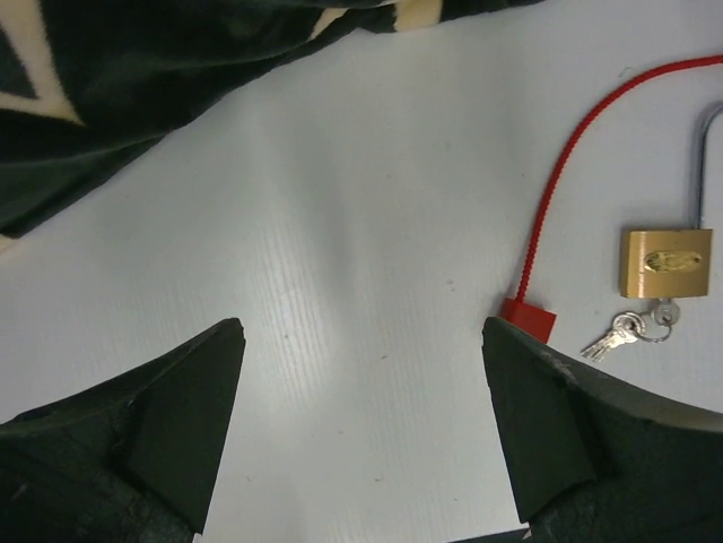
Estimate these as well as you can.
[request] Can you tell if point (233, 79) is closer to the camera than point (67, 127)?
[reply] no
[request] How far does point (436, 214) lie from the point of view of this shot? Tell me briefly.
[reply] Roughly 29.3 centimeters from the viewpoint.
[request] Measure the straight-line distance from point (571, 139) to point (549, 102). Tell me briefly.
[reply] Approximately 2.8 centimeters.
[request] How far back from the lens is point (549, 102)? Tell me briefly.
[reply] 28.5 centimeters, roughly.
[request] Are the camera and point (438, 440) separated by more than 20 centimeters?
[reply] yes
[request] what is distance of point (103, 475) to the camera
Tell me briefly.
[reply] Around 7.1 centimeters.
